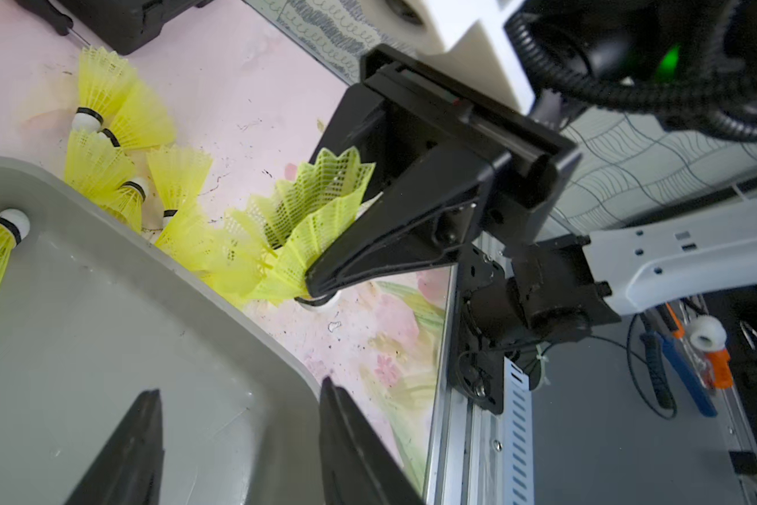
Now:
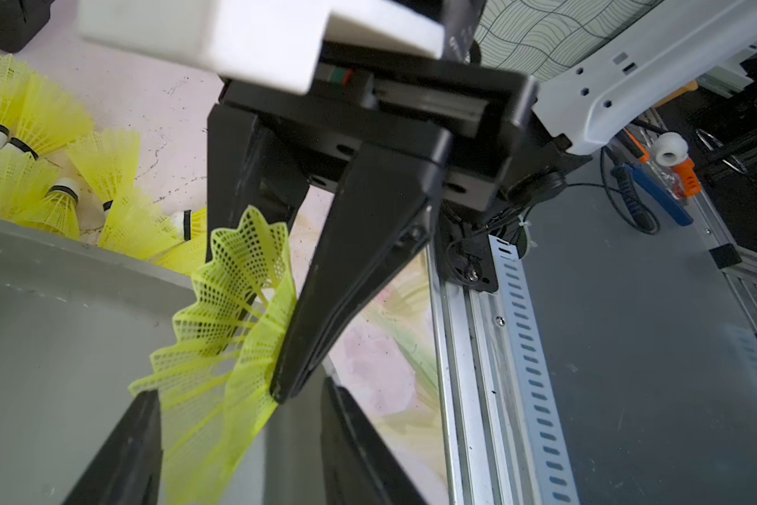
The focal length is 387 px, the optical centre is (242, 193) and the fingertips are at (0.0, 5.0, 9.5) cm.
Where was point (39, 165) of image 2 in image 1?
[122, 159]
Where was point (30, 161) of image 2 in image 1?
[116, 153]
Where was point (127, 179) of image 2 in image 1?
[191, 194]
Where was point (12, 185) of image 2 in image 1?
[97, 170]
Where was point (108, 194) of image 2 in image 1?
[172, 203]
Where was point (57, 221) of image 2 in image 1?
[127, 212]
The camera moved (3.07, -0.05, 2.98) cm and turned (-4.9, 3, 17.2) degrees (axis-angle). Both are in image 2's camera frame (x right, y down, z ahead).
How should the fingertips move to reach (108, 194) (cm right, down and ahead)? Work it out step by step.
In image 1: (172, 203)
Lens distortion: small
With the camera's turn undone = (172, 203) rotated by (4.9, -3, -17.2) degrees = (152, 194)
Disparity in x = 152 - 108 = 44 px
Pixels from centre = 152 - 242 = -90 px
Depth = (focal length * move right - pixels from centre * move ahead) / disparity = (387 * 3.07 - (-90) * 2.98) / 44 = (1188.09 - (-268.2)) / 44 = 1456.29 / 44 = 33.1 cm
Right of the camera = (x - centre x) * depth / focal length = (108 - 242) * 33.1 / 387 = -11.5 cm
Down from the camera = (y - centre y) * depth / focal length = (194 - 193) * 33.1 / 387 = 0.1 cm
Offset = (right, down, depth) - fingertips = (-11.5, 0.1, 33.1) - (0.0, 5.0, 9.5) = (-11.5, -4.9, 23.6) cm
Is that point where the fingertips would close? no
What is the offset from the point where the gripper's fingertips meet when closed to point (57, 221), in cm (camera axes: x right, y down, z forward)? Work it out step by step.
In image 1: (127, 212)
Lens distortion: small
With the camera's turn undone = (127, 212) rotated by (4.9, -3, -17.2) degrees = (111, 216)
Disparity in x = 111 - 57 = 54 px
Pixels from centre = 111 - 242 = -131 px
Depth = (focal length * move right - pixels from centre * move ahead) / disparity = (387 * 3.07 - (-131) * 2.98) / 54 = (1188.09 - (-390.38)) / 54 = 1578.47 / 54 = 29.2 cm
Right of the camera ≈ -14.0 cm
Down from the camera ≈ 1.9 cm
Offset = (right, down, depth) - fingertips = (-14.0, 1.9, 29.2) - (0.0, 5.0, 9.5) = (-14.0, -3.1, 19.7) cm
Is that point where the fingertips would close? no
